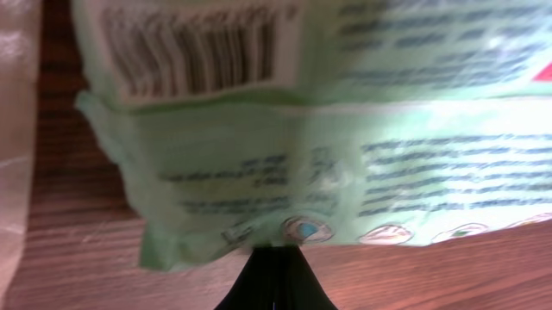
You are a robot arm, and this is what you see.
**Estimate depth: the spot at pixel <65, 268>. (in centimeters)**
It's 8.2 centimeters away.

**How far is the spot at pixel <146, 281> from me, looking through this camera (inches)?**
I'd estimate 3.6 inches.

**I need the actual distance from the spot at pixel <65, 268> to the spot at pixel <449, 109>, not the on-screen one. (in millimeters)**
It's about 109 millimeters.

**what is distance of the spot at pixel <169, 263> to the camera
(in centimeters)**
Close to 8.2 centimeters.

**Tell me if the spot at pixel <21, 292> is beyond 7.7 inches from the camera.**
No.

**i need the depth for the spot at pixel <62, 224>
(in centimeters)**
Roughly 7.4 centimeters from the viewpoint.

